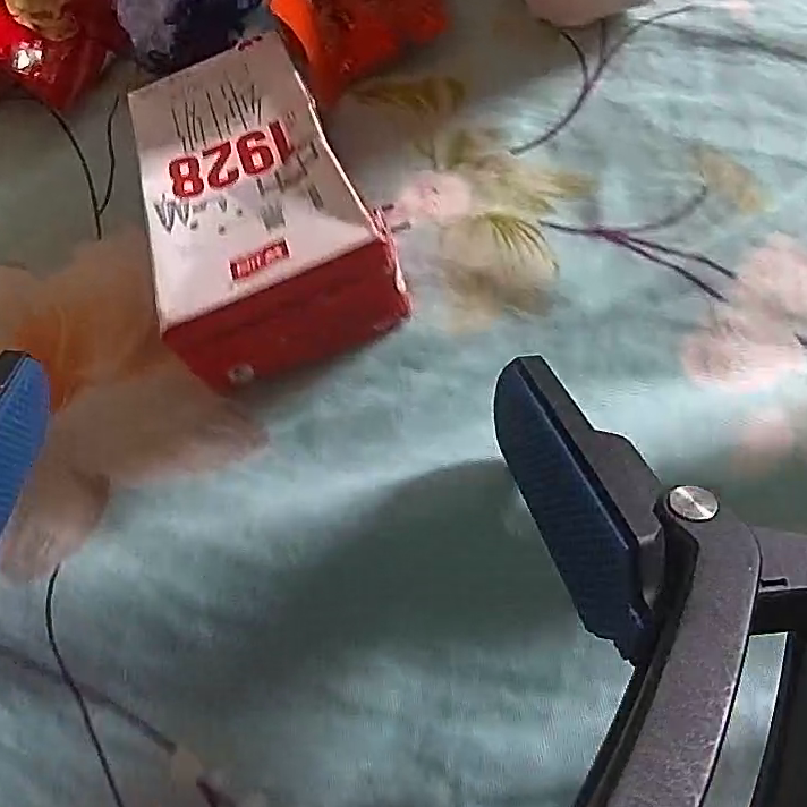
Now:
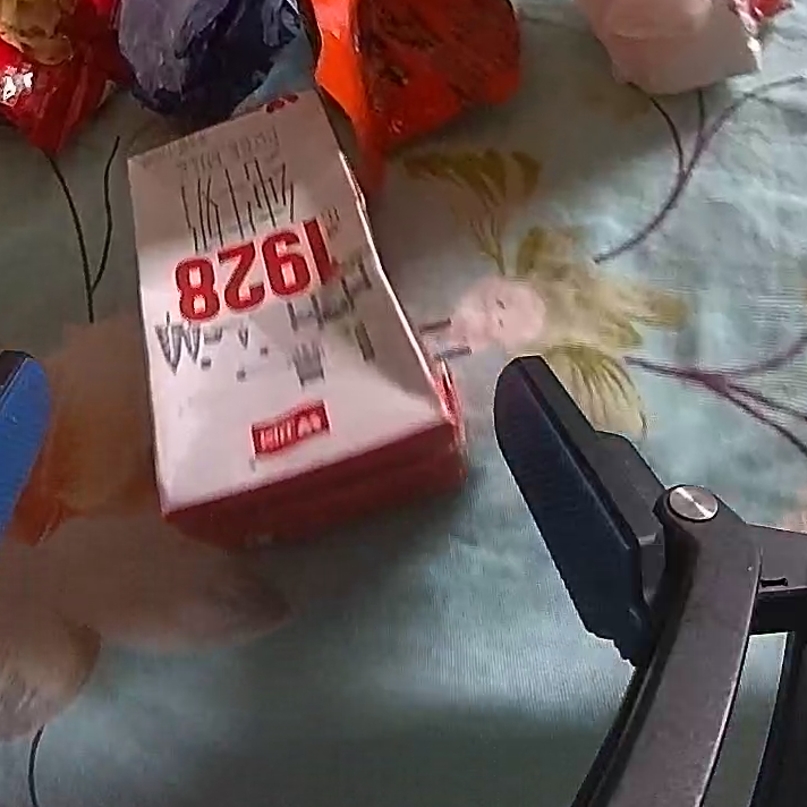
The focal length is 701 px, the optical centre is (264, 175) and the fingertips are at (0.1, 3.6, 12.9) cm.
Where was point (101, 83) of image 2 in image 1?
[102, 54]
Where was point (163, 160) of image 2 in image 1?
[157, 91]
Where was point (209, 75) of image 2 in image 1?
[192, 36]
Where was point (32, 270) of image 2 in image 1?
[46, 205]
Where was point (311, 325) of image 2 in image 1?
[274, 191]
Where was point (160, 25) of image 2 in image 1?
out of view
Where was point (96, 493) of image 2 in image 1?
[106, 366]
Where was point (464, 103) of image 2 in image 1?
[402, 43]
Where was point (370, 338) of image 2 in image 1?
[319, 193]
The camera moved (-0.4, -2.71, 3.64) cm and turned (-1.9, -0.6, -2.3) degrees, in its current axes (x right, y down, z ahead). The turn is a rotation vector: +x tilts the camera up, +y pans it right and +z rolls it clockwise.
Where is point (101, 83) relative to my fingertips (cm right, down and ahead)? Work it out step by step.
In image 1: (102, 54)
Lens distortion: small
Without the rotation = (102, 54) rotated by (1.9, 0.6, 2.3) degrees = (114, 24)
Parallax in y = 24 - 83 = -59 px
Pixels from centre = 24 - 175 = -151 px
Depth = (focal length * move down - pixels from centre * move ahead) / parallax = (701 * (-2.71) - (-151) * 3.64) / (-59) = (-1899.71 - (-549.64)) / (-59) = -1350.07 / (-59) = 22.9 cm
Right of the camera ≈ -5.5 cm
Down from the camera ≈ -3.1 cm
From the fingertips = (right, down, depth) - fingertips = (-5.5, -3.1, 22.9) - (0.1, 3.6, 12.9) = (-5.6, -6.7, 10.0) cm
If I closed now, would that point be between the fingertips? no
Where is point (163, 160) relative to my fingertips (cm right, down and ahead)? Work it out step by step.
In image 1: (157, 91)
Lens distortion: small
Without the rotation = (157, 91) rotated by (1.9, 0.6, 2.3) degrees = (168, 63)
Parallax in y = 63 - 160 = -97 px
Pixels from centre = 63 - 175 = -112 px
Depth = (focal length * move down - pixels from centre * move ahead) / parallax = (701 * (-2.71) - (-112) * 3.64) / (-97) = (-1899.71 - (-407.68)) / (-97) = -1492.03 / (-97) = 15.4 cm
Right of the camera = (x - centre x) * depth / focal length = (163 - 264) * 15.4 / 701 = -2.2 cm
Down from the camera = (y - centre y) * depth / focal length = (160 - 175) * 15.4 / 701 = -0.3 cm
From the fingertips = (right, down, depth) - fingertips = (-2.2, -0.3, 15.4) - (0.1, 3.6, 12.9) = (-2.3, -3.9, 2.5) cm
If I closed now, would that point be between the fingertips? no
